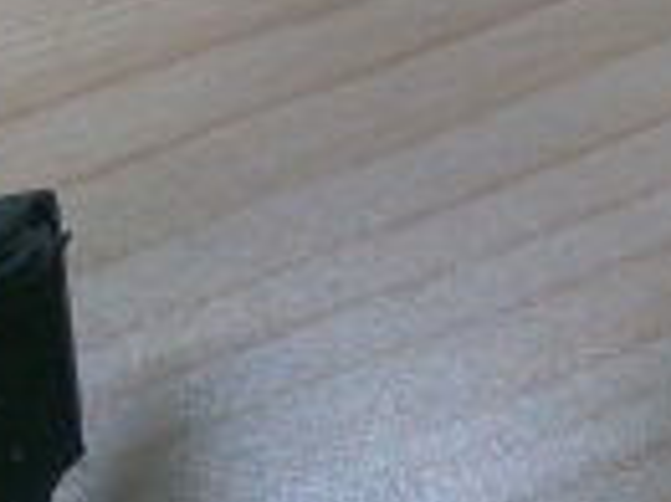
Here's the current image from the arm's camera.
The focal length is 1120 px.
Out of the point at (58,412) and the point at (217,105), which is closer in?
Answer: point at (58,412)
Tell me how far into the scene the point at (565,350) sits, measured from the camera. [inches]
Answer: 4.4
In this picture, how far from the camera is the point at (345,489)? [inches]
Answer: 4.3
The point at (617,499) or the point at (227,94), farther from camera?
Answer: point at (227,94)
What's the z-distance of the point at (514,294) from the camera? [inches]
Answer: 4.6
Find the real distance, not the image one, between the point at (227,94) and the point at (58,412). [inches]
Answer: 2.0
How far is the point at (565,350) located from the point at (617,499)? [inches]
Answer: 0.6
